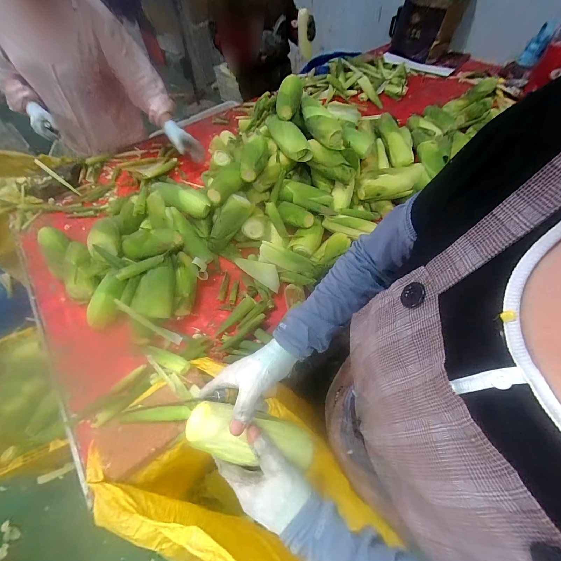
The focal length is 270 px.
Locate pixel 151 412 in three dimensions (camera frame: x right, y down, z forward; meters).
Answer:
(-0.267, 0.274, 0.552)

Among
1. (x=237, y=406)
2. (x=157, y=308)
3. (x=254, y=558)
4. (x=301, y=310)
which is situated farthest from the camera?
(x=157, y=308)

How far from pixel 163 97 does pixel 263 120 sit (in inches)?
16.10

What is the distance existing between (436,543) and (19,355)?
145.5 centimetres

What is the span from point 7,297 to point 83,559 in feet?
4.03

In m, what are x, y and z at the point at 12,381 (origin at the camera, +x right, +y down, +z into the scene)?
(-1.019, 0.385, 1.015)

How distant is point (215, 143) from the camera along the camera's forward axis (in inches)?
41.69

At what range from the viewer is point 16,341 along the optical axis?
3.724 feet

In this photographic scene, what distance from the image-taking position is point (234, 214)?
0.74 m

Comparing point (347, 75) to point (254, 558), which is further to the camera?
point (347, 75)

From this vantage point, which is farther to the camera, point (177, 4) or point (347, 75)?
point (177, 4)

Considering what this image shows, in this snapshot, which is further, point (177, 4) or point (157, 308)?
point (177, 4)

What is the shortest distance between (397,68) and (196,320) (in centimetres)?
132.0

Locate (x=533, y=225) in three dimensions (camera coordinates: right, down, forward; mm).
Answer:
(170, -37, 179)

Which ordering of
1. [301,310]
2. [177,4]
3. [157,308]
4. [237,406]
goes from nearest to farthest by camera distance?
[237,406]
[301,310]
[157,308]
[177,4]

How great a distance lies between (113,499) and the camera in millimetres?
480

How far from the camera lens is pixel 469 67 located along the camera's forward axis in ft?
3.84

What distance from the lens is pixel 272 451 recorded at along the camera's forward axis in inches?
12.28

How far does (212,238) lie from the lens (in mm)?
800

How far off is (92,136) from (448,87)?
147.9 centimetres

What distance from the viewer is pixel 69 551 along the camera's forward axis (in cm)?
105.3

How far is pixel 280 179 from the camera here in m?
0.83

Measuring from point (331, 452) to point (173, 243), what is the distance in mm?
585
